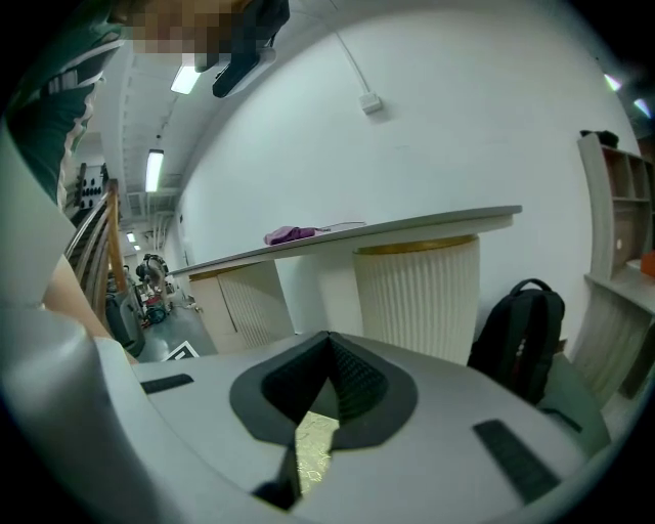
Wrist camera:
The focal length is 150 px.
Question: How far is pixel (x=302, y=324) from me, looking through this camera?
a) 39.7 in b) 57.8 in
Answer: a)

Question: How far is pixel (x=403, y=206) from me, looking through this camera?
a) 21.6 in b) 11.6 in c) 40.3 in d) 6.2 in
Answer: a)

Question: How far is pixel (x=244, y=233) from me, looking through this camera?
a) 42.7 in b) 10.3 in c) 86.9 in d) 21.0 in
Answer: a)

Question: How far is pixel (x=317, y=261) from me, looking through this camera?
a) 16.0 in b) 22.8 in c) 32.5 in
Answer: c)

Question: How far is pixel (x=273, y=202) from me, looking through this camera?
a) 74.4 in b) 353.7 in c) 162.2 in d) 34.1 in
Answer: d)

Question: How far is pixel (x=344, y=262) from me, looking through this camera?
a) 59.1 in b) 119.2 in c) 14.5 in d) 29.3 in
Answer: d)

